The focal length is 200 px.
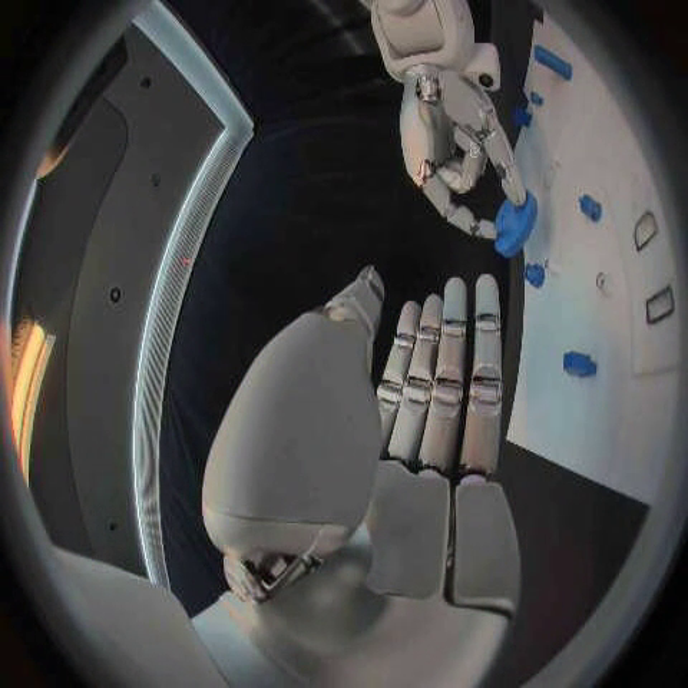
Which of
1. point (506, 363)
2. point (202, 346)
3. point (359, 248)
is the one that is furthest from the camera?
point (202, 346)

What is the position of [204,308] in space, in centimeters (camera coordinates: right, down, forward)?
(-70.3, -13.4, 79.4)

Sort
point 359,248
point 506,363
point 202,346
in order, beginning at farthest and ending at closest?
point 202,346 > point 359,248 > point 506,363

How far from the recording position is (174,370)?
31.99 inches

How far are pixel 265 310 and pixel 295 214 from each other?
34.5 centimetres

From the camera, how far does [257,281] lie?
2.259ft

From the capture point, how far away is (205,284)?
83.6 centimetres

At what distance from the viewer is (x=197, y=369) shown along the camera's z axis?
73.0 cm

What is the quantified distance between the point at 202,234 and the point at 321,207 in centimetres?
92.6

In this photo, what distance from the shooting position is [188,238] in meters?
0.926

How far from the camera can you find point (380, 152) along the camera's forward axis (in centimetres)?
64.8

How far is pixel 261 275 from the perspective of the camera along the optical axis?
687mm

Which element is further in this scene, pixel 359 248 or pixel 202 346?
pixel 202 346

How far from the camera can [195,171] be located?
0.923 meters

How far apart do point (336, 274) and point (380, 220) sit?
20.0 centimetres

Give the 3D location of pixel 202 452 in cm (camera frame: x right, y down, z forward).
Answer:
(-61.7, 37.3, 63.9)

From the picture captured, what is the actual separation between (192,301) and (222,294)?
0.998ft

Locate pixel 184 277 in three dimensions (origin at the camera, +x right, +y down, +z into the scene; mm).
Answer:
(-1003, -323, 913)

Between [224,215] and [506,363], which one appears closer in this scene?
[506,363]

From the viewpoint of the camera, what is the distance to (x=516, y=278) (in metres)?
0.251

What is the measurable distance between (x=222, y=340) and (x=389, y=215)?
28.47 inches

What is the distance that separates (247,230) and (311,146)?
0.500 m

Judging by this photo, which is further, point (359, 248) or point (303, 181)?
point (303, 181)
